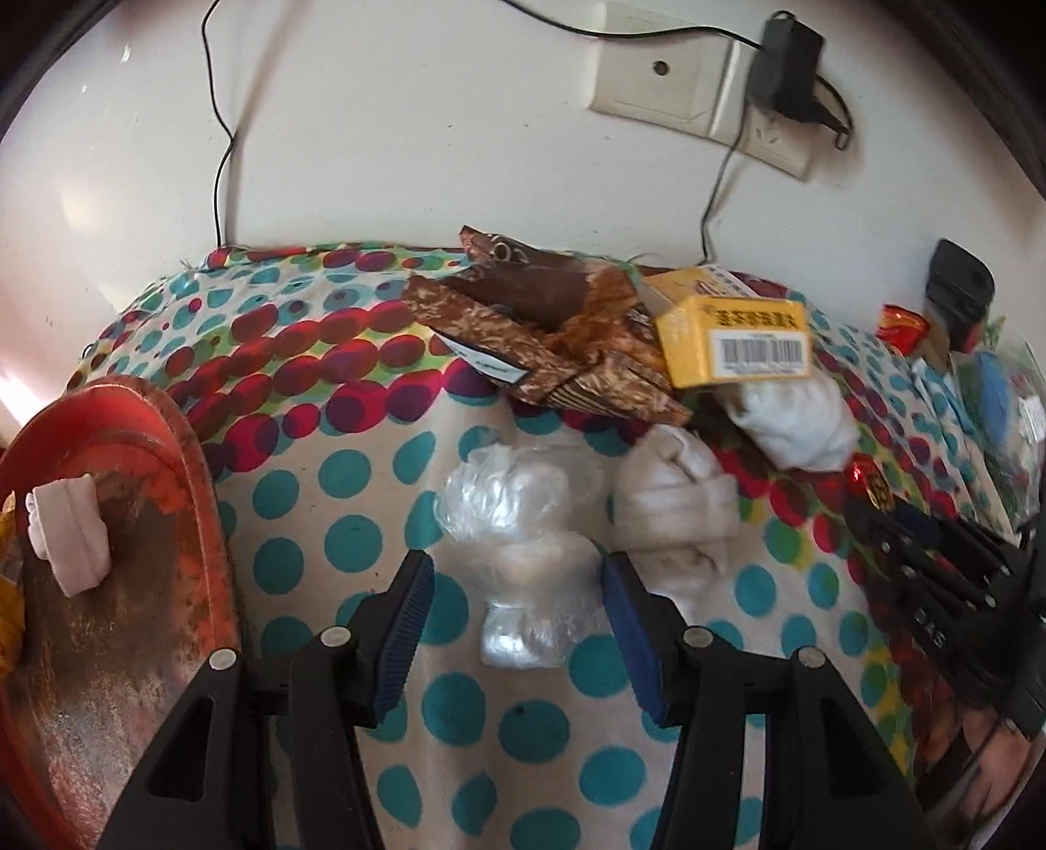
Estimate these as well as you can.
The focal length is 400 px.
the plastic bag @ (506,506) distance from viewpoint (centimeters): 12
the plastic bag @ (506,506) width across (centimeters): 5
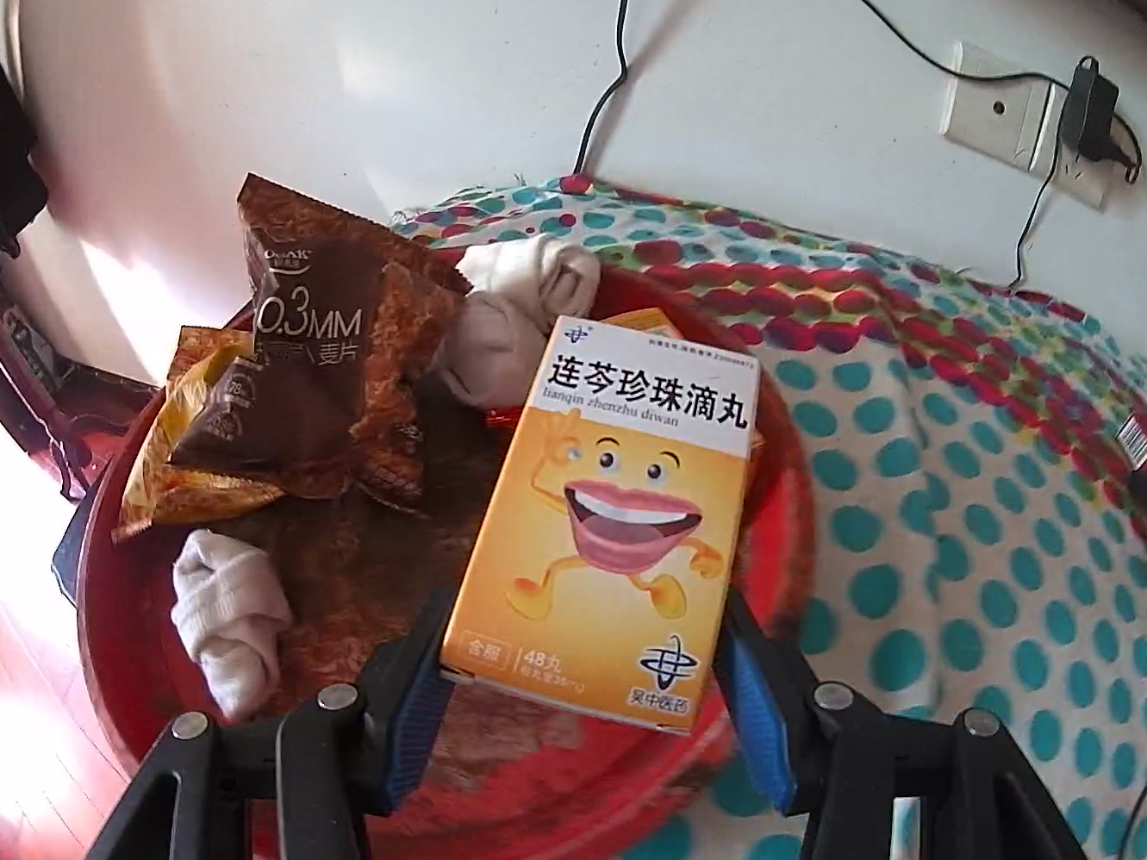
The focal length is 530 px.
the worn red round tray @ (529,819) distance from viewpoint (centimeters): 14
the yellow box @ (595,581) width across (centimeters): 5
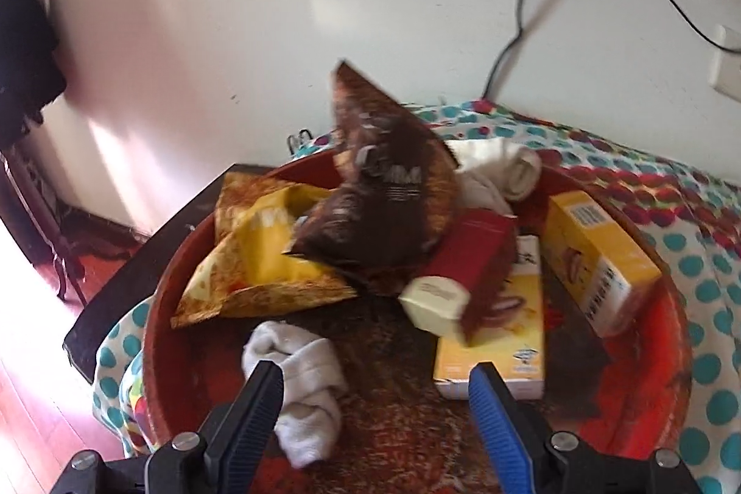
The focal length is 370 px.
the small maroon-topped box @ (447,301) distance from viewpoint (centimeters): 16
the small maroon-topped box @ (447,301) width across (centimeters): 4
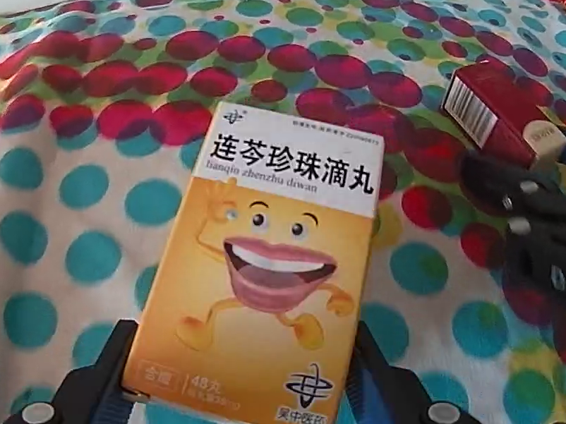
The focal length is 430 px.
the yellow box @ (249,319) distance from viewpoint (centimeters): 10
